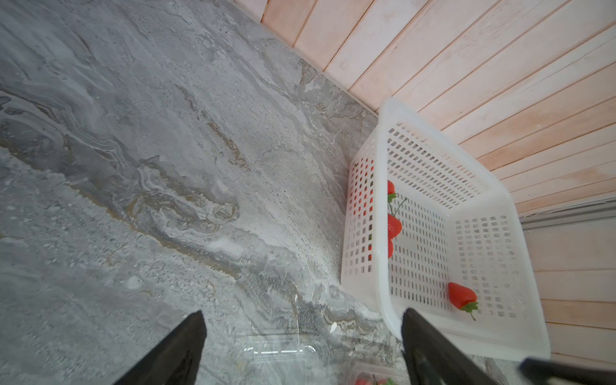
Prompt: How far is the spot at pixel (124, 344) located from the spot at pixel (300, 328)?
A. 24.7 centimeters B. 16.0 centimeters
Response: B

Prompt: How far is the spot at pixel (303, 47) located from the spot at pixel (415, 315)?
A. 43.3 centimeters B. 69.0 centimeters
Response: A

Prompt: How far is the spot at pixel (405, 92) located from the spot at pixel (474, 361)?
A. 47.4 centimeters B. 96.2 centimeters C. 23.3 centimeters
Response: A

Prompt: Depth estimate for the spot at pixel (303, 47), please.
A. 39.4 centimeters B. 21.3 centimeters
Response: A

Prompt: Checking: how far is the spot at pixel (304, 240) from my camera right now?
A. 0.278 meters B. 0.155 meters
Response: A

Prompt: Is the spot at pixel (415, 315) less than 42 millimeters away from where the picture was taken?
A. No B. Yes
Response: A

